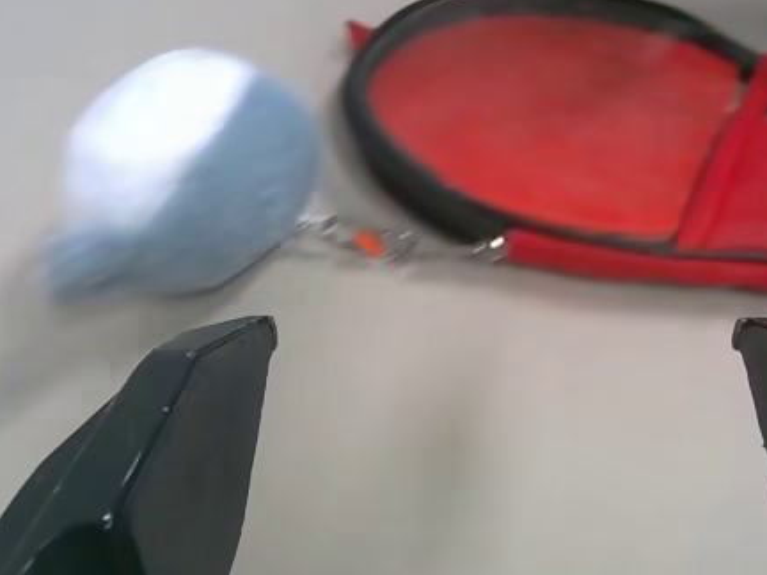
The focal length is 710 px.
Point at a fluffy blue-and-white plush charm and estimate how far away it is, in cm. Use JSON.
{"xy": [192, 160], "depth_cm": 18.9}
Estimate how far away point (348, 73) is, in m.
0.279
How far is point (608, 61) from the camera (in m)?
0.298
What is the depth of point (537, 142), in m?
0.259
